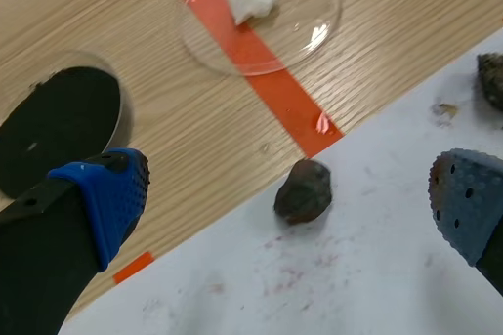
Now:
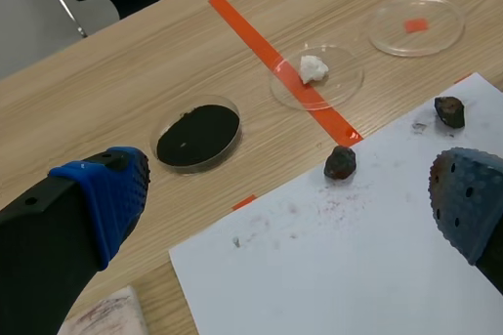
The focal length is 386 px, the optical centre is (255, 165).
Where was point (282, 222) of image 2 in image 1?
[200, 312]
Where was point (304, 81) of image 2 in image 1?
[237, 19]
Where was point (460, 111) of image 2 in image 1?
out of view
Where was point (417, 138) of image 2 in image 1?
[442, 133]
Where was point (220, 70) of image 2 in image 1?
[98, 0]
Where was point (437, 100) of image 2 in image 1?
[482, 61]
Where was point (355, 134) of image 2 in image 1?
[327, 125]
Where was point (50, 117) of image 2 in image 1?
out of view
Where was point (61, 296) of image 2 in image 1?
on the gripper
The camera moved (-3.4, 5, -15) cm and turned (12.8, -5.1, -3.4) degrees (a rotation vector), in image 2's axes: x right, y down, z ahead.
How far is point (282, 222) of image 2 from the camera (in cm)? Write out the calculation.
In image 1: (200, 312)
Lens distortion: small
Without the rotation = (200, 312) rotated by (-12.8, 5.1, 3.4) degrees = (218, 417)
Shift in y = 417 − 222 = 195 px
Pixels from centre = 417 − 165 = 252 px
Depth = (focal length × move down − pixels from centre × move ahead) ÷ shift = (386 × 5 − 252 × (-15)) ÷ 195 = (1930 − (-3780)) ÷ 195 = 5710 ÷ 195 = 29.3 cm
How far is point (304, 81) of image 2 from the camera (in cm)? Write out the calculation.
In image 1: (237, 19)
Lens distortion: small
Without the rotation = (237, 19) rotated by (-12.8, 5.1, 3.4) degrees = (277, 111)
Shift in y = 111 − 81 = 30 px
Pixels from centre = 111 − 165 = -54 px
Depth = (focal length × move down − pixels from centre × move ahead) ÷ shift = (386 × 5 − (-54) × (-15)) ÷ 30 = (1930 − 810) ÷ 30 = 1120 ÷ 30 = 37.3 cm
